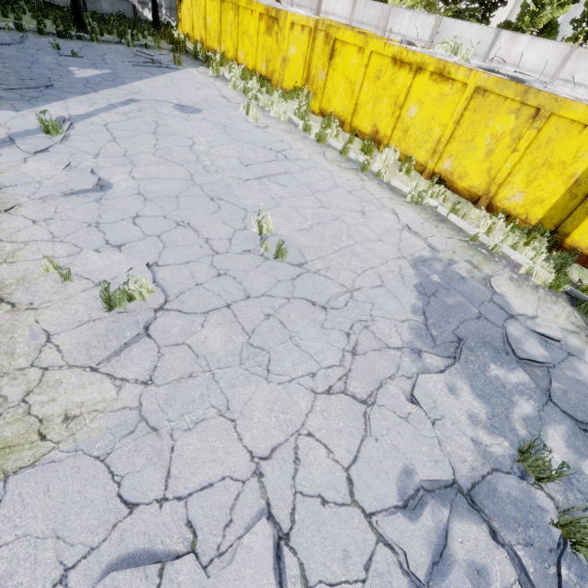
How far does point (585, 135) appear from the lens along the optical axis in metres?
5.95

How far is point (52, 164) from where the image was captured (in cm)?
536

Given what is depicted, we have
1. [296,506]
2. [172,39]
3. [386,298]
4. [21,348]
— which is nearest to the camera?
[296,506]

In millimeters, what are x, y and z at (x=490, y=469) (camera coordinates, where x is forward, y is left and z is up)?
(3031, -2022, -1805)

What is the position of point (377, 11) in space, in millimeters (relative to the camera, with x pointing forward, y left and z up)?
(15594, -4410, 14985)

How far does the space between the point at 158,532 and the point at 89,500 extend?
59 cm

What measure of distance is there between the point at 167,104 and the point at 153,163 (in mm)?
4280

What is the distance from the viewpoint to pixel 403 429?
10.2 feet

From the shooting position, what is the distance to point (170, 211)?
202 inches

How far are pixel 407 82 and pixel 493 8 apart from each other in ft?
53.3

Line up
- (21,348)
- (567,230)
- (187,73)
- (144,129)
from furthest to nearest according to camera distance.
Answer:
(187,73) > (144,129) > (567,230) > (21,348)

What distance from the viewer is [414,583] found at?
7.50ft

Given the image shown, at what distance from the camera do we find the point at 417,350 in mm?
3977

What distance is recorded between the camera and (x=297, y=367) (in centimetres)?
343

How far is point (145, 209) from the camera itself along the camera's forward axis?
5.04 meters

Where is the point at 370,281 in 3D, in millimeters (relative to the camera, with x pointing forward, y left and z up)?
(4832, -1261, 204)

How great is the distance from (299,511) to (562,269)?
687 cm

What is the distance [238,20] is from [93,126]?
1113cm

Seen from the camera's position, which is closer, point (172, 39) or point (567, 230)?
point (567, 230)

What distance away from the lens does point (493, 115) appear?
23.1 ft

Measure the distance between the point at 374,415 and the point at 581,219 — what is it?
6844mm

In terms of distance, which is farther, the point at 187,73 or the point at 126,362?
the point at 187,73

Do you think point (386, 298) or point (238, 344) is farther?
point (386, 298)
